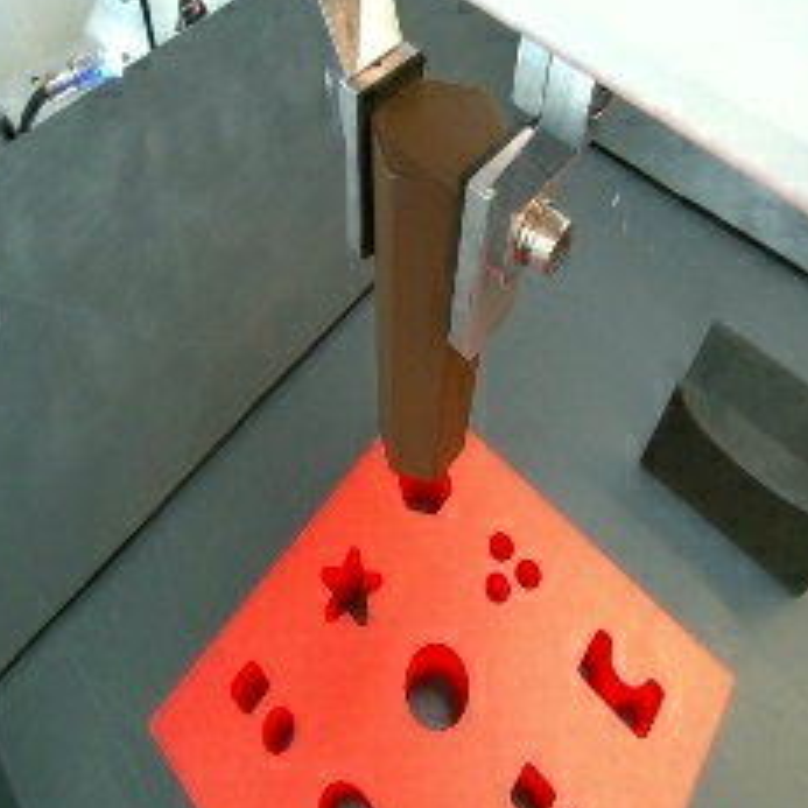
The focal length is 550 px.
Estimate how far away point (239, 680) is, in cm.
31.2
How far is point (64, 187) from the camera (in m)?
0.37
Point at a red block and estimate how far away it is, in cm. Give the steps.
Position in the image: (564, 690)
Edge pixels: (225, 631), (683, 631)
Span in pixels = 683 - 225 = 458 px
True span ≈ 26.6 cm
Distance from the camera = focal length × true span / span in pixels = 550 × 26.6 / 458 = 31.9 cm
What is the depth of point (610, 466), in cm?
41.9
